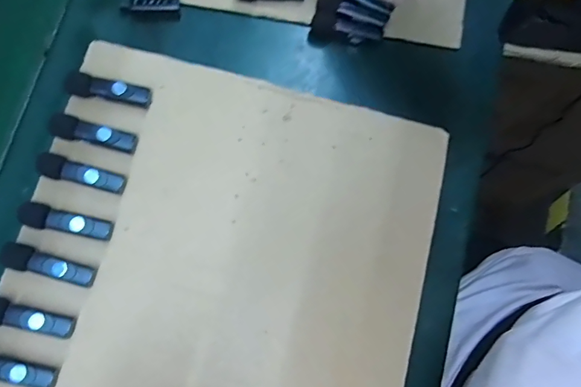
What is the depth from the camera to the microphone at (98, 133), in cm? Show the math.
Edge pixels: (49, 122), (136, 147)
Real size parallel to the image plane: about 6.8 cm
Size in the image = sqrt((136 - 49)^2 + (147 - 122)^2) = 91 px
Focal length: about 420 px
Distance from the camera = focal length * real size / size in the image = 420 * 6.8 / 91 = 31.4 cm
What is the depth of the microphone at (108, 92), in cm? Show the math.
Edge pixels: (65, 81), (151, 99)
Real size parallel to the image plane: about 6.8 cm
Size in the image = sqrt((151 - 65)^2 + (99 - 81)^2) = 88 px
Distance from the camera = focal length * real size / size in the image = 420 * 6.8 / 88 = 32.5 cm
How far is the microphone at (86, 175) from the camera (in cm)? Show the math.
Edge pixels: (37, 161), (124, 188)
Real size parallel to the image plane: about 6.8 cm
Size in the image = sqrt((124 - 37)^2 + (188 - 161)^2) = 91 px
Distance from the camera = focal length * real size / size in the image = 420 * 6.8 / 91 = 31.4 cm
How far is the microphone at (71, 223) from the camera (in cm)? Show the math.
Edge pixels: (18, 210), (112, 234)
Real size parallel to the image plane: about 7.0 cm
Size in the image = sqrt((112 - 18)^2 + (234 - 210)^2) = 97 px
Distance from the camera = focal length * real size / size in the image = 420 * 7.0 / 97 = 30.3 cm
